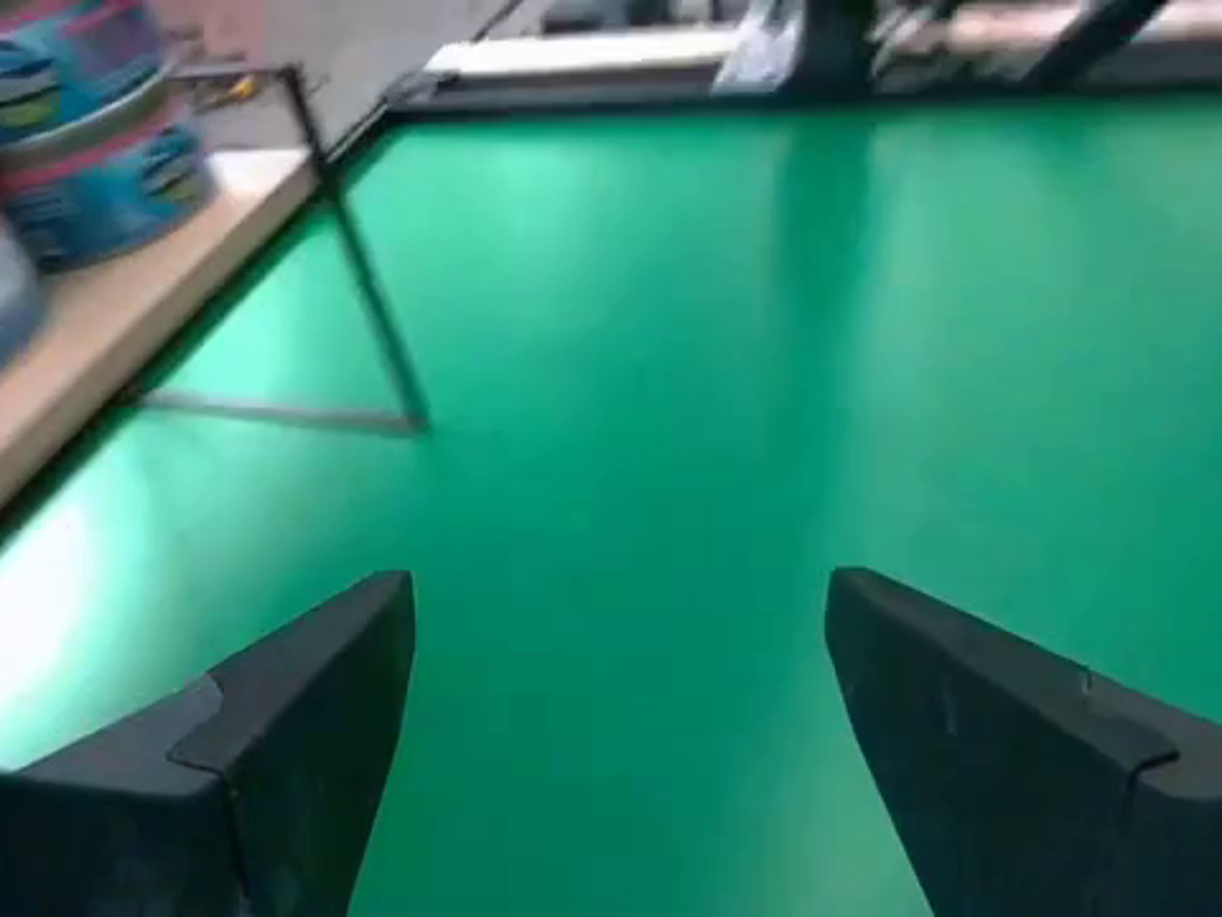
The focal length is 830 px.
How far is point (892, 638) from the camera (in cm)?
8.8
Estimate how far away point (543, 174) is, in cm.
60.7
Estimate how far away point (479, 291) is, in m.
0.505
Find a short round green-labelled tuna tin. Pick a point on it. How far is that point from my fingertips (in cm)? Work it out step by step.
Where the fingertips would meet: at (632, 610), depth ≈ 11.0 cm
Short round green-labelled tuna tin: at (95, 187), depth ≈ 26.2 cm
Forward = object depth - fingertip depth = 26.2 - 11.0 = 15.2 cm
Right of the fingertips ≈ -15.8 cm
Down from the fingertips ≈ -10.8 cm
Total distance = √(forward² + right² + down²) = √(15.2² + (-15.8)² + (-10.8)²) = 24.4 cm
